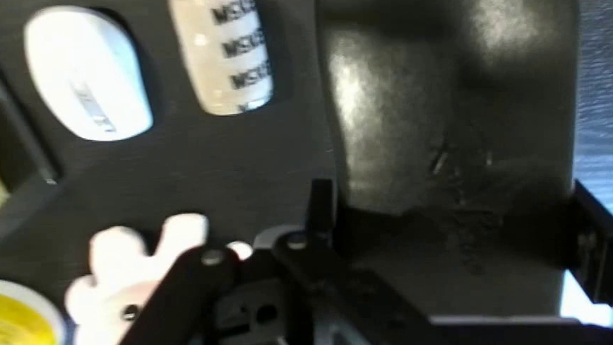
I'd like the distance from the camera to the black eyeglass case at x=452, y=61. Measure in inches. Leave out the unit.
5.2
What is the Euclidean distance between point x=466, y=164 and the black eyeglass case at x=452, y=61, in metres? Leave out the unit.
0.028
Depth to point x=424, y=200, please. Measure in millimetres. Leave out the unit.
142
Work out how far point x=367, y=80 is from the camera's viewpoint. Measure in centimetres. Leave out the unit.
13.4
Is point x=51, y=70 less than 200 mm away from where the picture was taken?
no
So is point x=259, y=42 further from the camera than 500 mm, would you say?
no
